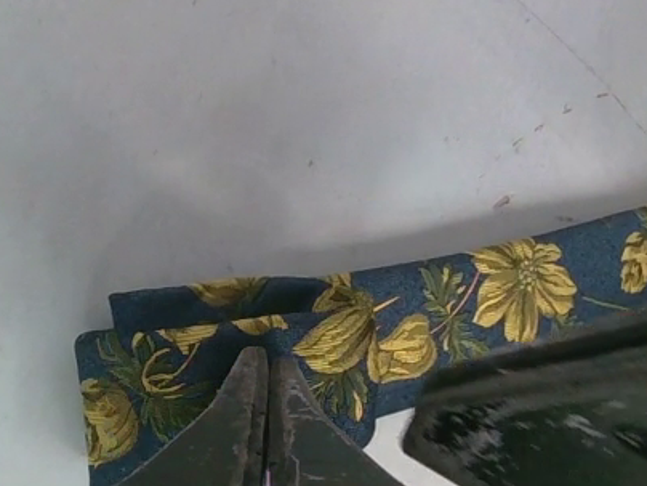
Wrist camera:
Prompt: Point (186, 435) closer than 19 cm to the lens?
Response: Yes.

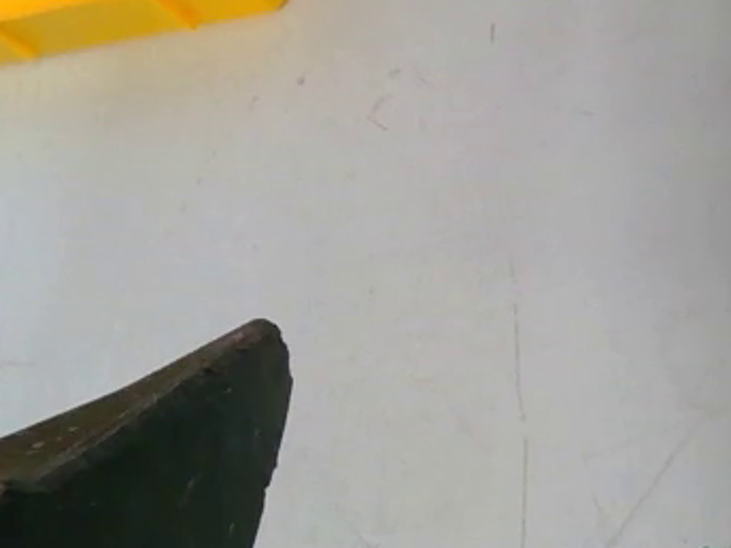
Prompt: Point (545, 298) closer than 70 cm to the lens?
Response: Yes.

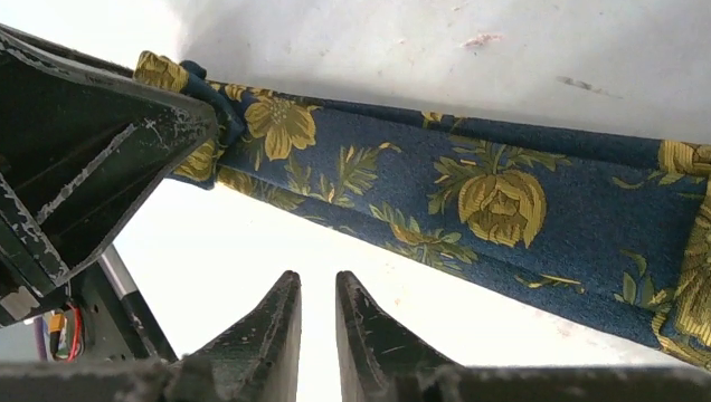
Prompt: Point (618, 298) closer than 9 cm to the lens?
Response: No.

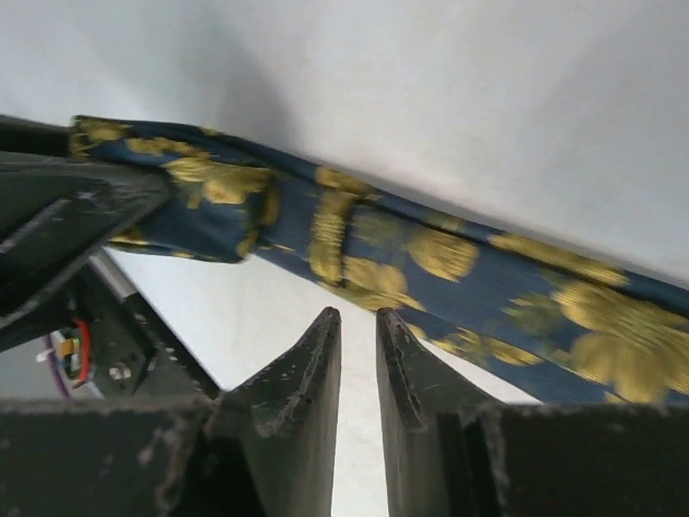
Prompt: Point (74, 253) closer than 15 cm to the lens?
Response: No.

